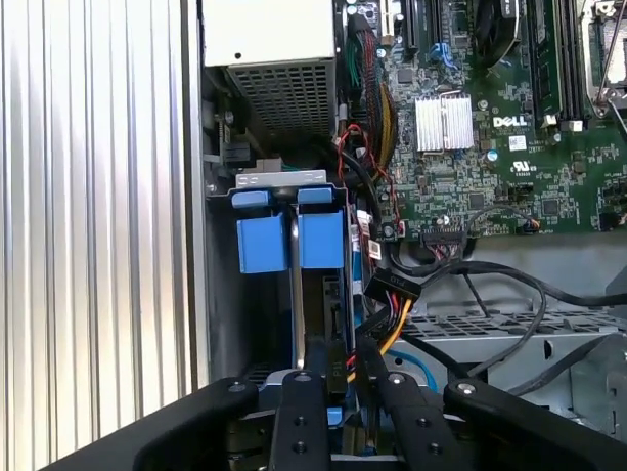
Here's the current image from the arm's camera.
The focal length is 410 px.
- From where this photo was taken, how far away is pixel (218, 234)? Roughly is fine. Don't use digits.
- twenty-one centimetres
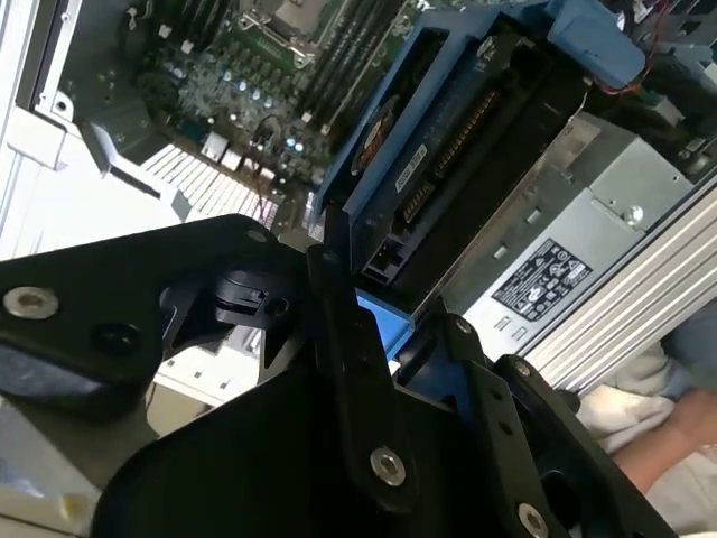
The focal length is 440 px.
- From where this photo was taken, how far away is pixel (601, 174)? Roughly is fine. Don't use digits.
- thirty centimetres
